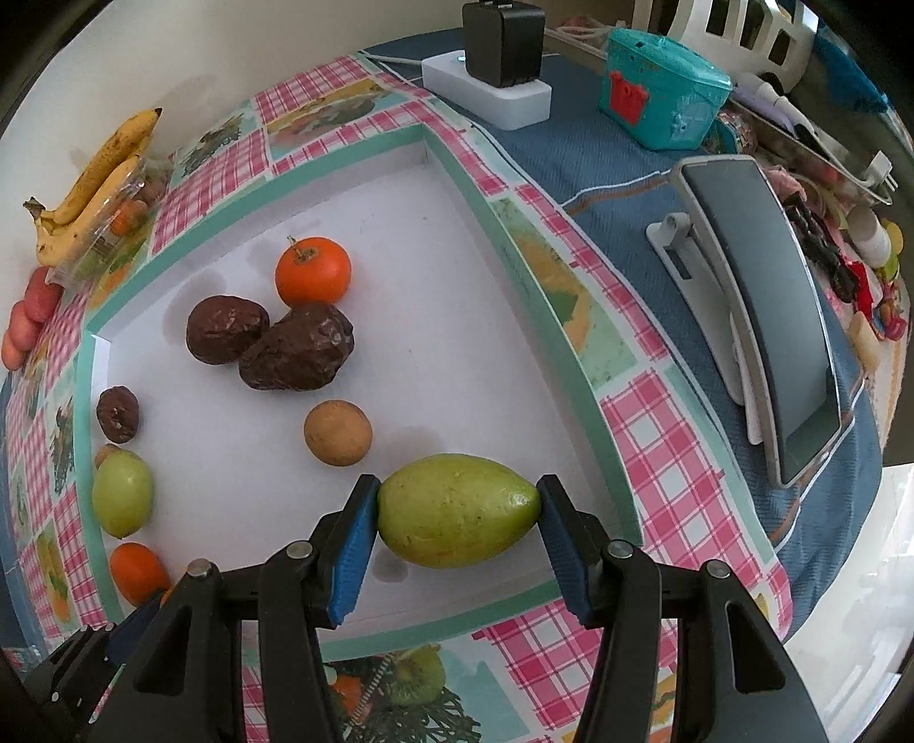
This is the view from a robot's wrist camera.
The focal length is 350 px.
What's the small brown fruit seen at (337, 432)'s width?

26 millimetres

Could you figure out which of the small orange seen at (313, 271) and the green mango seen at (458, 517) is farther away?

the small orange

